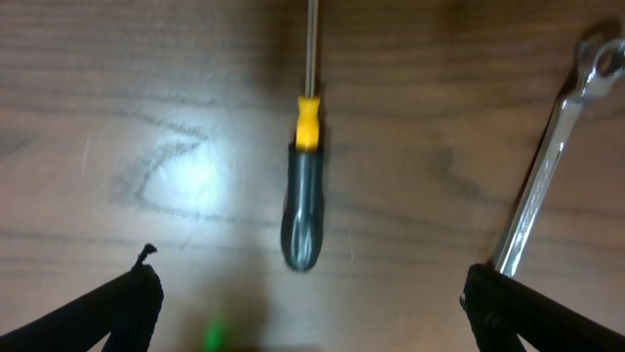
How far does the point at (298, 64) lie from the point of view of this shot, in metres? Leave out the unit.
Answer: 0.147
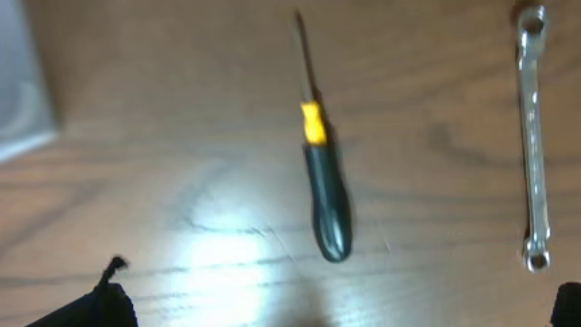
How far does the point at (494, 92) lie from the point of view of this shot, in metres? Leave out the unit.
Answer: 0.254
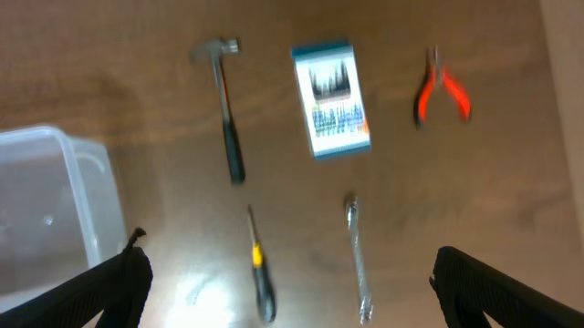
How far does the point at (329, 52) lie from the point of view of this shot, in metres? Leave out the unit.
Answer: 0.374
